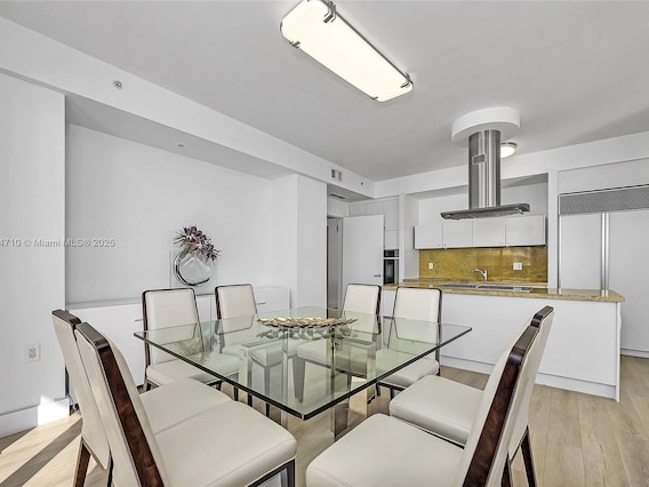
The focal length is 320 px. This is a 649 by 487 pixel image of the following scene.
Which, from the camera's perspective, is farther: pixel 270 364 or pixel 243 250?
pixel 243 250

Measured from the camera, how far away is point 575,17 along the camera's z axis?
6.13 ft

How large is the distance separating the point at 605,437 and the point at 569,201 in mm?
2953

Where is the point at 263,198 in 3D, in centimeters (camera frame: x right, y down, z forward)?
(-85, -63, 448)

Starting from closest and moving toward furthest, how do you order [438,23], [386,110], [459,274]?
[438,23] < [386,110] < [459,274]

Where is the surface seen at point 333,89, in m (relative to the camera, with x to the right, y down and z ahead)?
(0.08, -1.32, 2.72)

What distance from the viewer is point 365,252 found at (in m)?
5.63

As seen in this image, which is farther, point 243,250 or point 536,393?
point 243,250

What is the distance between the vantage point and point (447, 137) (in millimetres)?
3698

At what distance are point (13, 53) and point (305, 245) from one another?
121 inches

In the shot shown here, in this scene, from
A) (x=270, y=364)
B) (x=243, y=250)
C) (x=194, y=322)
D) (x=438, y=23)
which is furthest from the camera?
(x=243, y=250)

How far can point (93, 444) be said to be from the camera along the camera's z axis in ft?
4.13

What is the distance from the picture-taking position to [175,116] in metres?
2.86

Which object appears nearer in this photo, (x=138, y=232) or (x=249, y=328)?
(x=249, y=328)

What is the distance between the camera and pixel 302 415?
1.05 m

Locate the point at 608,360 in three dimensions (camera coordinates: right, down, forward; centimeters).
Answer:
(238, 98, 258)

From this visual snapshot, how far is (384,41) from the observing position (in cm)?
213

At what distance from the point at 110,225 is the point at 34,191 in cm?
87

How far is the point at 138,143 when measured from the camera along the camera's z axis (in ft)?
10.7

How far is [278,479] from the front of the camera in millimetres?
1288

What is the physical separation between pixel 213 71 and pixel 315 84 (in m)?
0.81

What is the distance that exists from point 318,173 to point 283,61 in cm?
212

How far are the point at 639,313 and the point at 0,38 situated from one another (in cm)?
633
